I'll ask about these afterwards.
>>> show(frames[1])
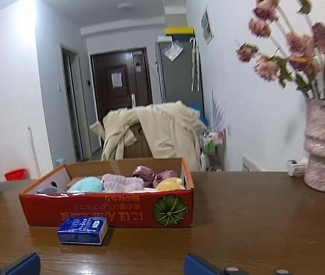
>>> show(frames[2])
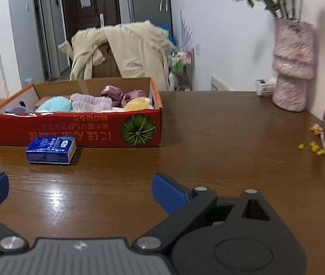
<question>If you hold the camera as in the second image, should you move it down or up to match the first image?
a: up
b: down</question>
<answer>a</answer>
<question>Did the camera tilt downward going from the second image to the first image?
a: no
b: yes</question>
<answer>a</answer>
